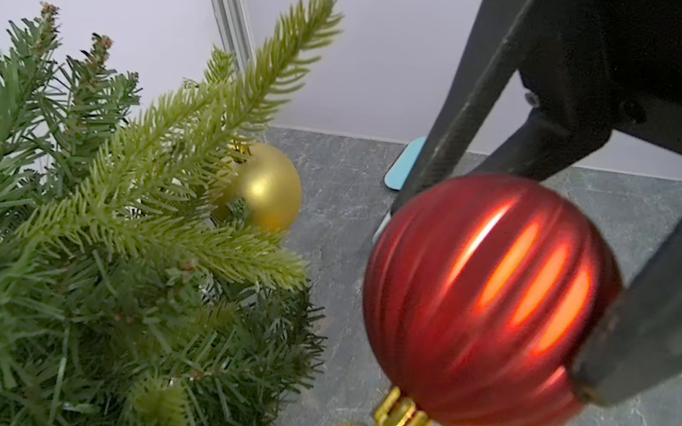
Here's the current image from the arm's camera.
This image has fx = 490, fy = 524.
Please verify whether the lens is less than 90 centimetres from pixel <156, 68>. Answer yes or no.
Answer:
Yes
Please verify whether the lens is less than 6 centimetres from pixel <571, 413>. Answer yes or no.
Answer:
No
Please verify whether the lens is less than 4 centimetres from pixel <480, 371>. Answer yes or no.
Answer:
No
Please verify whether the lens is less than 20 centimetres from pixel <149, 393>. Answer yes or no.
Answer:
Yes
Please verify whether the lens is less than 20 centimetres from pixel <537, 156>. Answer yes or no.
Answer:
Yes
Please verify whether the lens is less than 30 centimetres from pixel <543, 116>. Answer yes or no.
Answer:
Yes
